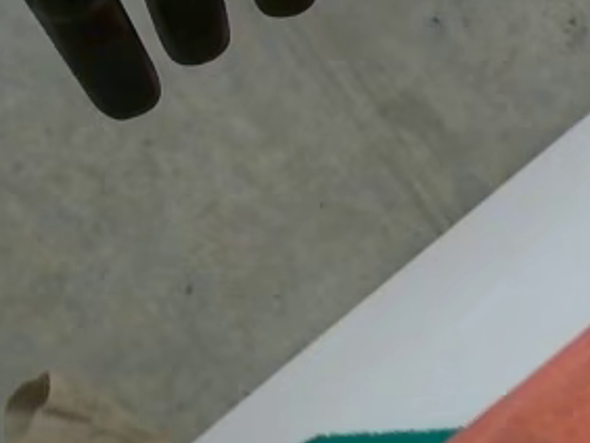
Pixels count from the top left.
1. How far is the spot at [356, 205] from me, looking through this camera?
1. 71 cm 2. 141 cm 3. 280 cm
1.
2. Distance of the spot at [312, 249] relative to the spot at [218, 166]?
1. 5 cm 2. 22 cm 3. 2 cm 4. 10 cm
4.
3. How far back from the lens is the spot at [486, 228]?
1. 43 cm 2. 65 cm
2.
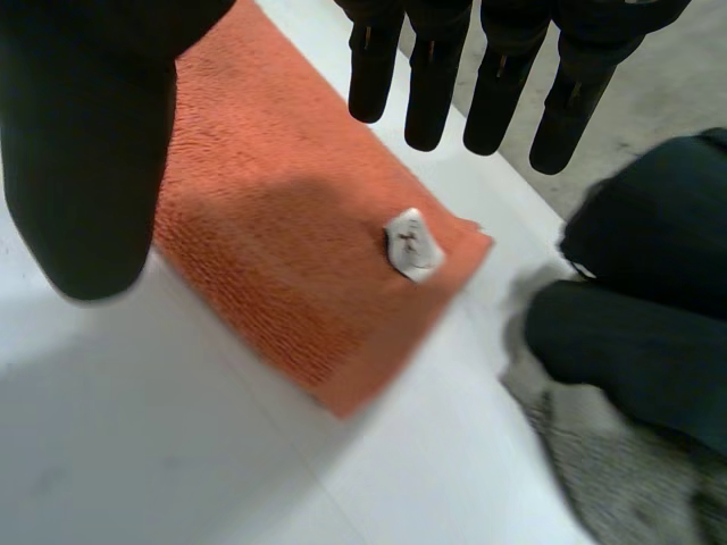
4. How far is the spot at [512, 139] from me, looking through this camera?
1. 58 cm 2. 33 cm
1.
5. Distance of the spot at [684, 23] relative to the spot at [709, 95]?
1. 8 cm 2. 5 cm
1.
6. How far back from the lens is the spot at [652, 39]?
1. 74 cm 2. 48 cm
2.
